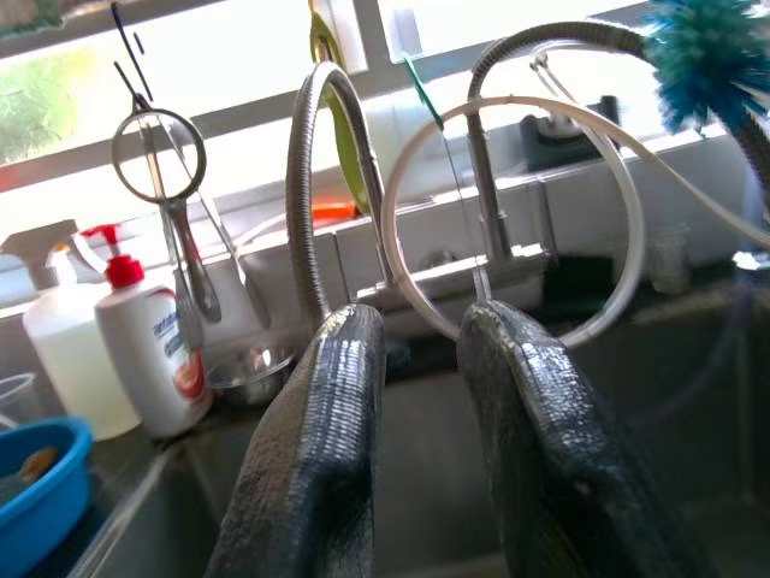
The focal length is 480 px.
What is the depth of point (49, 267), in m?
0.423
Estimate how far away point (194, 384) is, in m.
0.443
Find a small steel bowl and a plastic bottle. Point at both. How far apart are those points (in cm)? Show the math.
Small steel bowl: at (249, 376), depth ≈ 45.2 cm
Plastic bottle: at (161, 373), depth ≈ 41.2 cm
Difference across the image ≈ 6.5 cm
Depth difference = 45.2 - 41.2 = 4.0 cm
Distance = √(difference across the image² + depth difference²) = √(6.5² + 4.0²) = 7.6 cm
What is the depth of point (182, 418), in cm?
42.4
